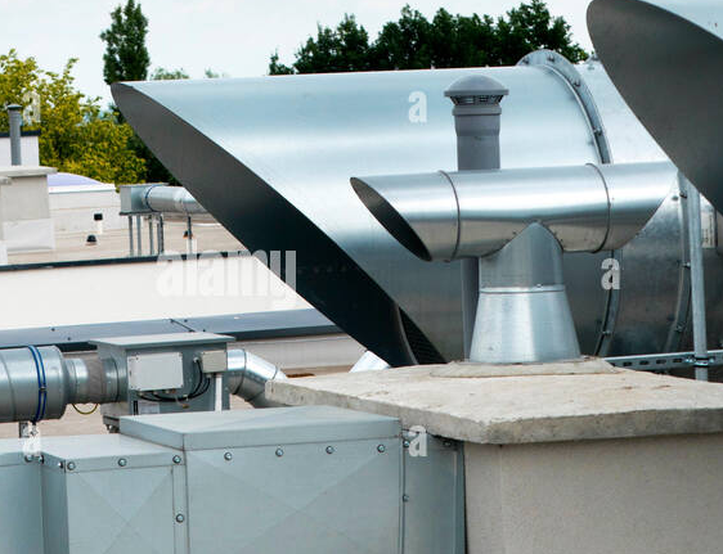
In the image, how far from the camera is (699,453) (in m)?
8.69

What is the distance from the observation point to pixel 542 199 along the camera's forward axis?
940 centimetres

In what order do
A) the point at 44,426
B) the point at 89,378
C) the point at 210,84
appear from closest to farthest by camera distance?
the point at 210,84 < the point at 89,378 < the point at 44,426

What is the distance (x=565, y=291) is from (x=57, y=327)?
15.3 m

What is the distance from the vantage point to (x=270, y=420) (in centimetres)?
872

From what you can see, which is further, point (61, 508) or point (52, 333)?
point (52, 333)

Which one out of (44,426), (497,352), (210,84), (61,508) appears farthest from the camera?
(44,426)

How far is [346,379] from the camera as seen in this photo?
976 centimetres

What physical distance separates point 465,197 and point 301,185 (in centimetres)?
207

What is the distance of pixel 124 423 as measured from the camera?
9005 millimetres

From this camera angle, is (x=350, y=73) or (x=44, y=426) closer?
(x=350, y=73)

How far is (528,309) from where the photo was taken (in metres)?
9.60

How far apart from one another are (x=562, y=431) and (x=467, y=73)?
109 inches

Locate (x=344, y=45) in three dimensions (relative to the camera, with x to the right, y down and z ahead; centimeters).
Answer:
(-59, -780, 7322)

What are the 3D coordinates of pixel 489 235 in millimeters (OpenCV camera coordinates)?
(546, -175, 9310)

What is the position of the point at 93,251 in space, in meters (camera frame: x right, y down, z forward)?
(-4.65, -0.45, 37.31)

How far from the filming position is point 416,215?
912 cm

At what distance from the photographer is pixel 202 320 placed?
24119 millimetres

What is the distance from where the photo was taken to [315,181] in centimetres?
1116

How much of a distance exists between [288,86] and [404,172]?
868mm

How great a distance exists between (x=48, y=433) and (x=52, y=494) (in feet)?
37.2

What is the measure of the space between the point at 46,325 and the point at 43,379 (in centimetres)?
1142

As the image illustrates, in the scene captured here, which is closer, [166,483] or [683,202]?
[166,483]
